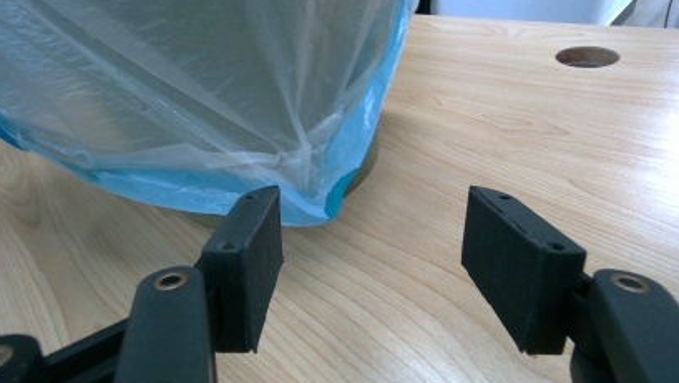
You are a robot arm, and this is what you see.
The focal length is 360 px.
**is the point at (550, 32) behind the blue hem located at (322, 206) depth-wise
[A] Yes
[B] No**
[A] Yes

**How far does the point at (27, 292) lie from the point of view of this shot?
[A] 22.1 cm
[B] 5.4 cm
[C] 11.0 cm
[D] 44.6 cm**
[A] 22.1 cm

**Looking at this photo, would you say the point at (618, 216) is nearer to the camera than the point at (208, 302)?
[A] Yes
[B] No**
[B] No

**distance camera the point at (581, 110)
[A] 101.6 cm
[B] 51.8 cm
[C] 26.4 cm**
[C] 26.4 cm

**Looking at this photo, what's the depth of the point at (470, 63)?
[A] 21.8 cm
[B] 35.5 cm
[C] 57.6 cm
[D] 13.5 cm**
[B] 35.5 cm

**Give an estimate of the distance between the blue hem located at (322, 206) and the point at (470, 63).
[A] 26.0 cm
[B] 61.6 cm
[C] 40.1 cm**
[A] 26.0 cm

